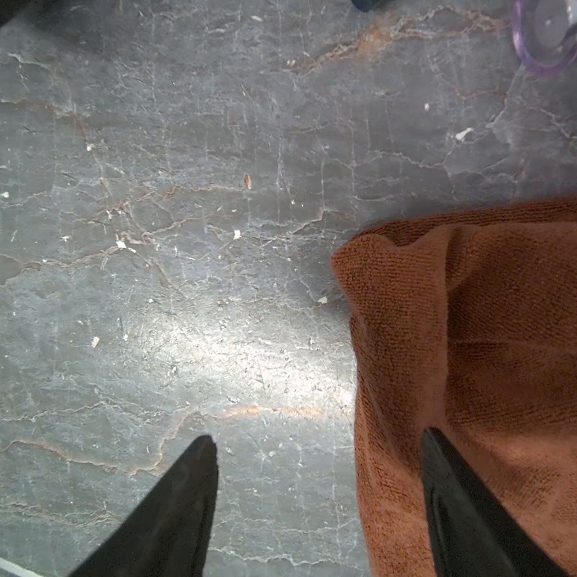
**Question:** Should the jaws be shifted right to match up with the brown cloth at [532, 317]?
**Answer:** Yes.

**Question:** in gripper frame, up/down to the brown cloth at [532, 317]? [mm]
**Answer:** 30 up

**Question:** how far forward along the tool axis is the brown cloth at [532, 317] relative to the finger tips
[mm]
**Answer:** 30

